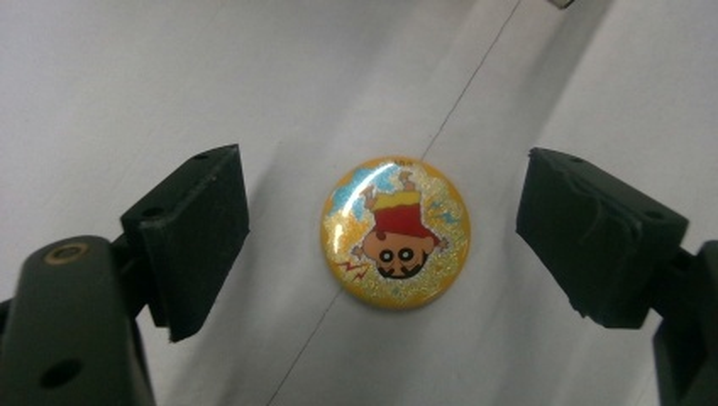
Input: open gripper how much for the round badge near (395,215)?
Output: 4.3 cm
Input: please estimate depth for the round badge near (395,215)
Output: 10.6 cm
